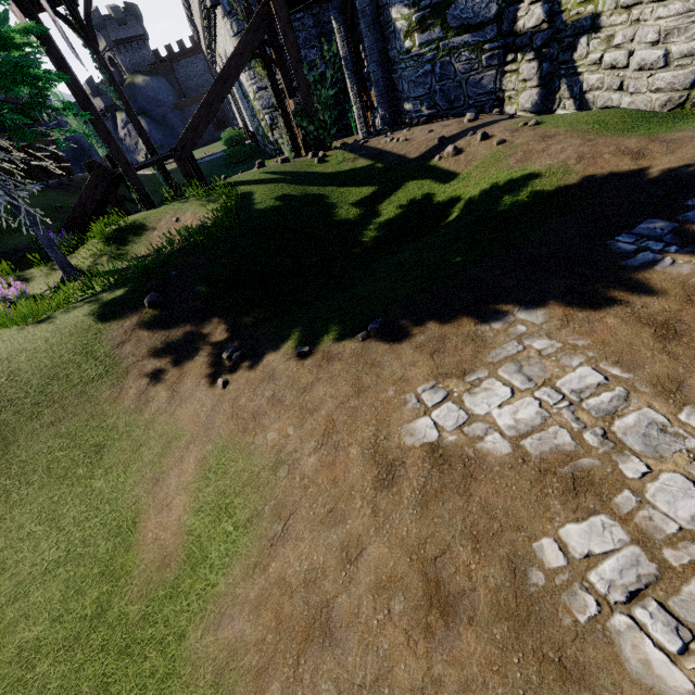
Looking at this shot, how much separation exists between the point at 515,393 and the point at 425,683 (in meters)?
2.17

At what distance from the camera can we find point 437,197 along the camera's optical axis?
7273 mm

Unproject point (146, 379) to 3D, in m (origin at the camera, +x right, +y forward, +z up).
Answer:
(-3.13, 5.40, -0.50)

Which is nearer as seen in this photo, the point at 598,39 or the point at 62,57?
the point at 598,39

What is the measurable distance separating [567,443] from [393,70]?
14.3 m

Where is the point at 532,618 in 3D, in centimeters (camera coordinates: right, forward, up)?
(106, 199, -155)

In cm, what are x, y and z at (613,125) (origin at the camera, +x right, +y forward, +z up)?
(478, 625, 399)

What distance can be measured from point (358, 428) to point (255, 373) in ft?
6.39

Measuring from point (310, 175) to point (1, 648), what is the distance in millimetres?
10212

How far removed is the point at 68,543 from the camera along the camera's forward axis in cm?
372

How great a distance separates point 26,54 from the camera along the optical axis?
35312mm

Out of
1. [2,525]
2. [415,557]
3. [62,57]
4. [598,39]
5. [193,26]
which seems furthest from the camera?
[193,26]

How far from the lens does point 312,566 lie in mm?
2668

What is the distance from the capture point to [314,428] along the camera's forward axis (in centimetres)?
358

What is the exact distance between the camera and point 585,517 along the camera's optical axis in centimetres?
227

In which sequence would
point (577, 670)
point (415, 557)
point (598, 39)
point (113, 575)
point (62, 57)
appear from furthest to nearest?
point (62, 57), point (598, 39), point (113, 575), point (415, 557), point (577, 670)

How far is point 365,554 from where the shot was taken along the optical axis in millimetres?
2574

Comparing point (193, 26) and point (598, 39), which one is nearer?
point (598, 39)

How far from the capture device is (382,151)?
380 inches

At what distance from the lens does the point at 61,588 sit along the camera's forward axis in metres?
3.35

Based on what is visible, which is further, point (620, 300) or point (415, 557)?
point (620, 300)

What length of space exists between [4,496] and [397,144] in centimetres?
1077

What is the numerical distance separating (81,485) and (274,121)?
71.9 feet
